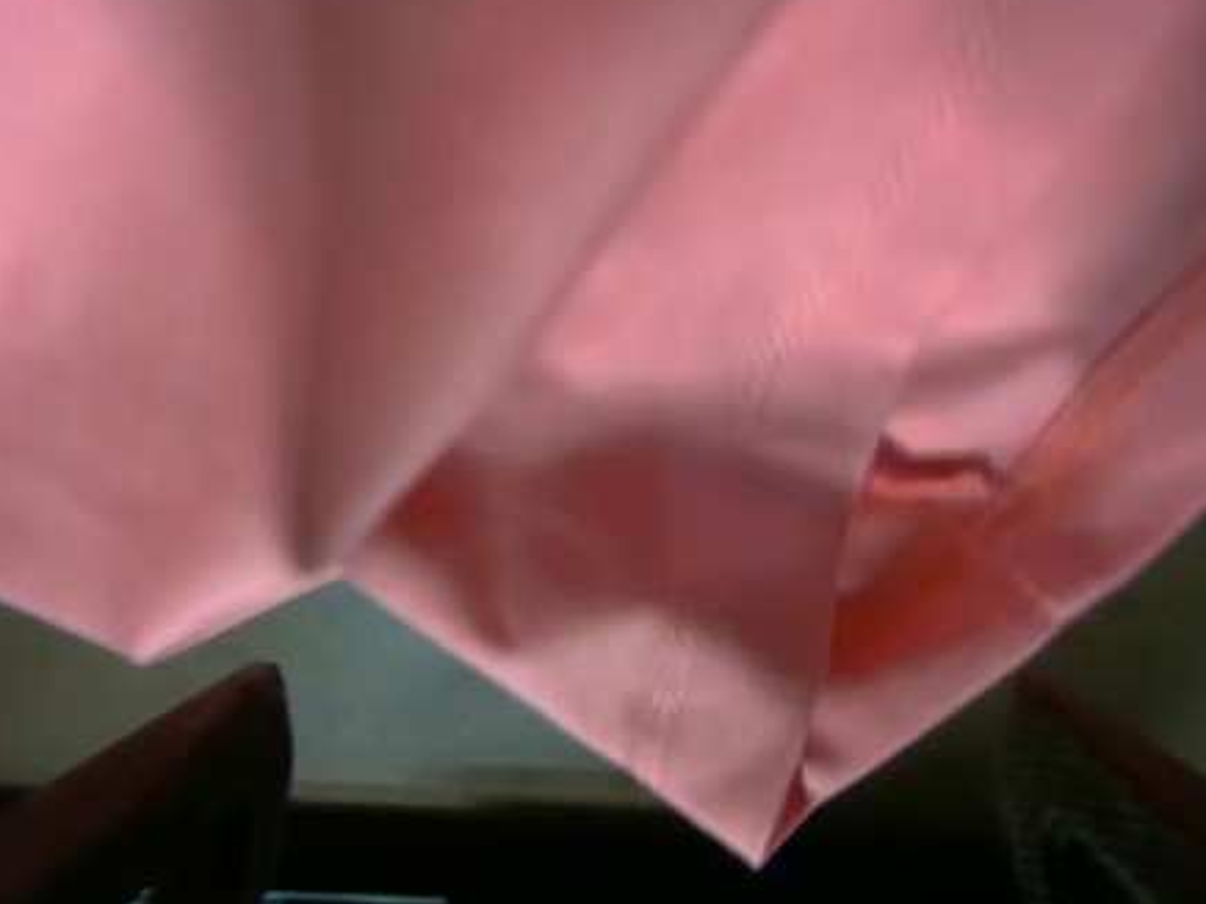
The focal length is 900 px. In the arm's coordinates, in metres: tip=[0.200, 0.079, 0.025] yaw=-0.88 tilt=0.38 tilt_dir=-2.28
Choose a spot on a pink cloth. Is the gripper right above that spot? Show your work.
Pink cloth: pixel (698, 288)
Where the gripper would land: (634, 597)
Gap right in the image ≈ 0.008 m
Gap up in the image ≈ 0.028 m
Image right, in the arm's axes = (cos(yaw), sin(yaw)) = (cos(-0.88), sin(-0.88)) = (0.637, -0.771)
Image up, in the arm's axes = (-sin(yaw), cos(yaw)) = (0.771, 0.637)
Move = gap right × image right + gap up × image up = 0.008 × (0.637, -0.771) + 0.028 × (0.771, 0.637) = (0.027, 0.012) m
Target = tip + move = (0.200, 0.079) + (0.027, 0.012) = (0.227, 0.091) m
Distance to move = √(0.027² + 0.012²) = 0.030 m
Lined up (within 0.02 m)? 0.030 ≥ 0.02, so no
